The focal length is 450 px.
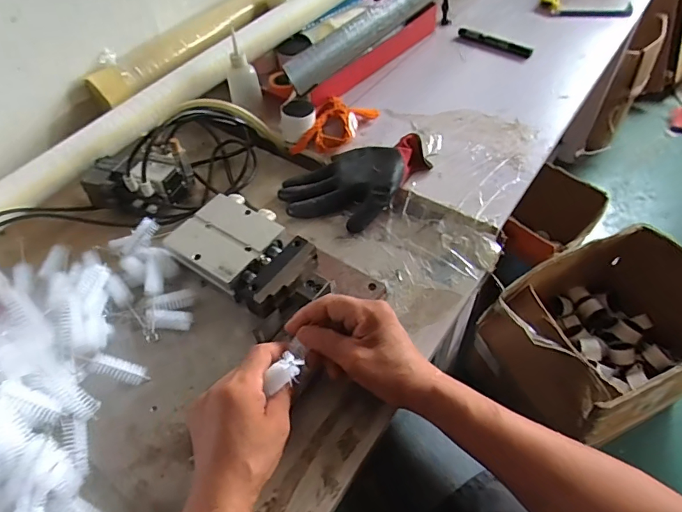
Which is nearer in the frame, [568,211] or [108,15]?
[108,15]

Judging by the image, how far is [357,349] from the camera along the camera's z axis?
39.5 centimetres

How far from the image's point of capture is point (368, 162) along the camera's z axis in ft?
2.03

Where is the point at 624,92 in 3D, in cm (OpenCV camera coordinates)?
(100.7, -58.0, 160.0)

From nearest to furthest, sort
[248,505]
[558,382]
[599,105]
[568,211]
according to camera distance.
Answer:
[248,505], [558,382], [568,211], [599,105]

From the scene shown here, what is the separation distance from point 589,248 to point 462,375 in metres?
0.42

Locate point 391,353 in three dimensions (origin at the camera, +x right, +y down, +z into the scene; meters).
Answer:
(0.044, 0.085, 0.396)

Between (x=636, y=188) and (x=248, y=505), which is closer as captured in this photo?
(x=248, y=505)

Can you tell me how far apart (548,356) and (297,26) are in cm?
77.7

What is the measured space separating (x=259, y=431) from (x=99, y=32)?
2.075 feet

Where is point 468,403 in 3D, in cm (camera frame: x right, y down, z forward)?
(11.2, 12.9, 39.6)

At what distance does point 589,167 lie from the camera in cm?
198.0

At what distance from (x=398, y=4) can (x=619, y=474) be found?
759 millimetres

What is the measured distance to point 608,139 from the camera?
71.55 inches

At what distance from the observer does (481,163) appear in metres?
0.64

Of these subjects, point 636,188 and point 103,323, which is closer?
point 103,323

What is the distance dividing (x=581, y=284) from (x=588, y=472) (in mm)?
984

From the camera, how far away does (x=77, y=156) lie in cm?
62.2

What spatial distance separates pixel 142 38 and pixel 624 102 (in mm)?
1670

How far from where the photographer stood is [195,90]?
690mm

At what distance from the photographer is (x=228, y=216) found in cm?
55.4

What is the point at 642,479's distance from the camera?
361 millimetres

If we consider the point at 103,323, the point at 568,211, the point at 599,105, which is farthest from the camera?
the point at 599,105
